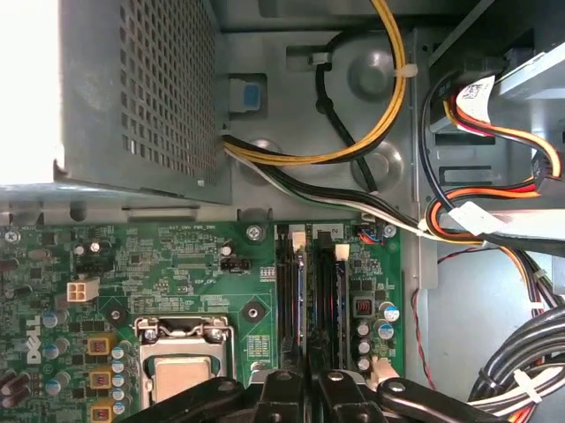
Question: Say the depth of the board at (177, 256). Report lengths in cm.
Answer: 19

Question: What's the distance to the ram at (305, 300) from the camera position, in cm?
Answer: 16

Question: What is the direct line distance between the board at (177, 256) and the ram at (305, 300), in cm?
Answer: 7

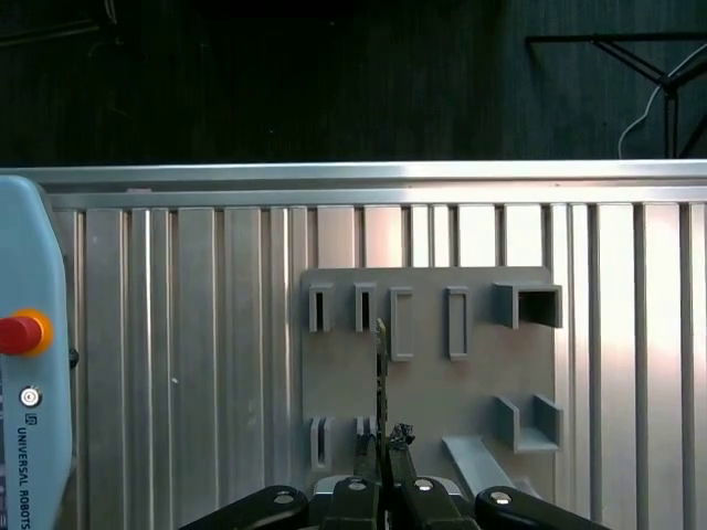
Question: Say the depth of the grey slotted holder at (425, 381). Report lengths in cm.
Answer: 36

Question: What's the distance to point (449, 255) from the camera position, in cm?
Answer: 37

Question: What is the direct line distance between point (616, 23) and the grey slotted holder at (425, 381), in cm?
Answer: 129

